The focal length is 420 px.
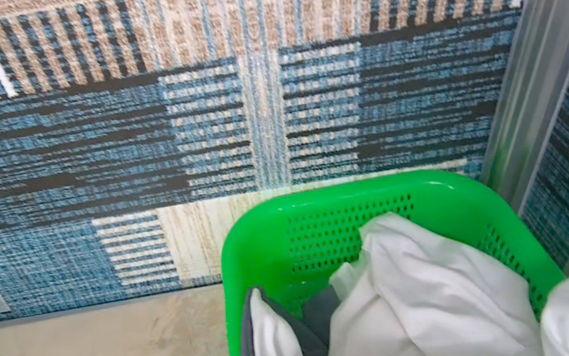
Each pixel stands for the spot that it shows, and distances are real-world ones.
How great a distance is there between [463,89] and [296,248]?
218 mm

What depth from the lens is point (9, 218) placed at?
41.0 centimetres

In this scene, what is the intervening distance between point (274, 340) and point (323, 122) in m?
0.18

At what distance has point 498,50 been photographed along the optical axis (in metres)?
0.37

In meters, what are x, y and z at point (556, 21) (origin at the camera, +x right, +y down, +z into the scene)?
(0.204, -0.112, 0.334)

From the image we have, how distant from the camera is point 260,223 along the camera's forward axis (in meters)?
0.42

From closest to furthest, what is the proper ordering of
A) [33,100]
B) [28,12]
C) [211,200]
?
[28,12] < [33,100] < [211,200]

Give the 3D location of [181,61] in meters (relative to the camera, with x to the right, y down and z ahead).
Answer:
(-0.086, -0.090, 0.337)

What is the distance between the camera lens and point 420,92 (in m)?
0.39

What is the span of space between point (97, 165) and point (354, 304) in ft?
0.88

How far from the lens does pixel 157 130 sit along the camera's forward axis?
0.38 metres

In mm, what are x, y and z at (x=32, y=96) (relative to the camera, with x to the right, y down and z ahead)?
(-214, -65, 335)

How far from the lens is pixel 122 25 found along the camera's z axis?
0.31 meters

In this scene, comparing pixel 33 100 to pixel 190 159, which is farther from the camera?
pixel 190 159

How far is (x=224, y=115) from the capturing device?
37.6 cm

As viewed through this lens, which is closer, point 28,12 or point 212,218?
point 28,12

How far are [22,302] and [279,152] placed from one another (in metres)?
0.36

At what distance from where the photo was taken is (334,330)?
37.2 cm

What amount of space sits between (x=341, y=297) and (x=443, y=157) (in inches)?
6.69

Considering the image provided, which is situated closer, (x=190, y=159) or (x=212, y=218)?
(x=190, y=159)

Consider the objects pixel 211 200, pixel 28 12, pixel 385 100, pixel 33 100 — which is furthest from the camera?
pixel 211 200

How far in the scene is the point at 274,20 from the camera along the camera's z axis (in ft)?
1.07

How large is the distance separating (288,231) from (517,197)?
23.0cm
